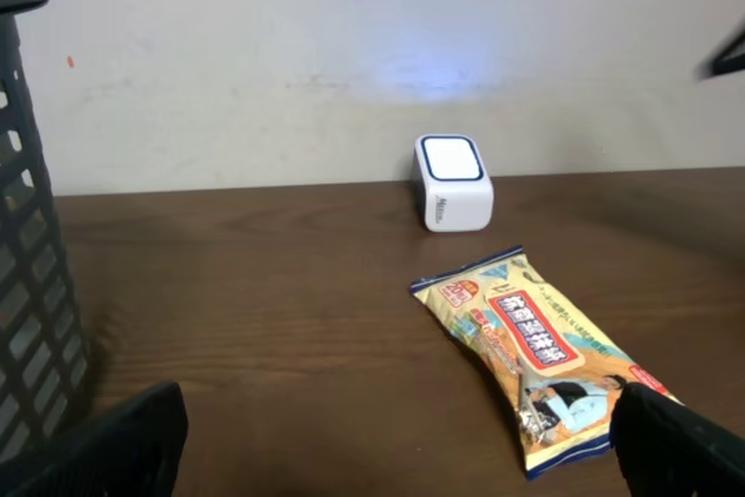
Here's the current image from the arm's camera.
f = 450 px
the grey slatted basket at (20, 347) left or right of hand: left
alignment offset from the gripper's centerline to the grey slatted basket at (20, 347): left: 205 mm, down: 82 mm
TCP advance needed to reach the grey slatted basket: 122 mm
